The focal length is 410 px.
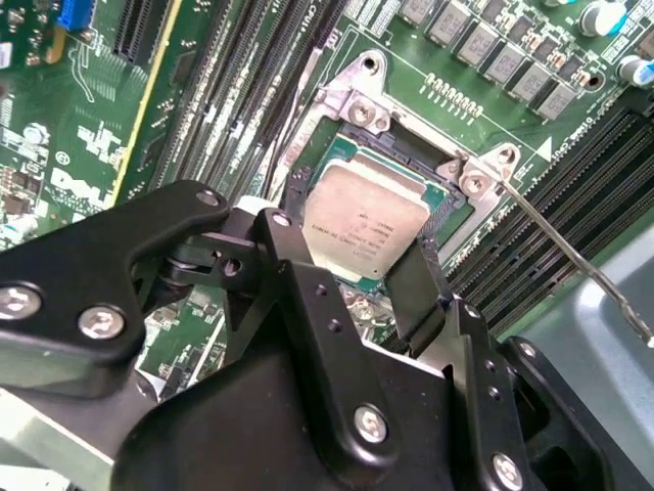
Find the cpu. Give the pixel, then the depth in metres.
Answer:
(362, 231), 0.149 metres

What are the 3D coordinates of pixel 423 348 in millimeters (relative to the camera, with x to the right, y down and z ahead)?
(30, 32, 123)

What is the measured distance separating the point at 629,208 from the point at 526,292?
0.05 m

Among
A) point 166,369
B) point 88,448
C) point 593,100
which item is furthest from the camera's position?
point 166,369

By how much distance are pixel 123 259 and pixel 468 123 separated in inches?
4.42

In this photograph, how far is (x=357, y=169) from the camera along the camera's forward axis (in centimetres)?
13.6

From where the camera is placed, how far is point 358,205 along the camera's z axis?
0.467 feet

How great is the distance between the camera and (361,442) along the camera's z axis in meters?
0.06

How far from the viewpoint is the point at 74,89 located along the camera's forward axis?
0.457 feet

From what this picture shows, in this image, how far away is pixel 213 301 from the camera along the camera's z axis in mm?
186

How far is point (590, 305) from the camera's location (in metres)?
0.16

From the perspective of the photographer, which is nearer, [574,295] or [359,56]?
[359,56]

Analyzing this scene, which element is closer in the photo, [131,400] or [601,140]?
[131,400]

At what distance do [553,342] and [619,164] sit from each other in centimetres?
7.4

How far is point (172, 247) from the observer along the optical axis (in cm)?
9.4

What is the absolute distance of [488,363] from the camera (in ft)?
0.32

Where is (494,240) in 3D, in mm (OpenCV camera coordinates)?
(64, -1, 153)
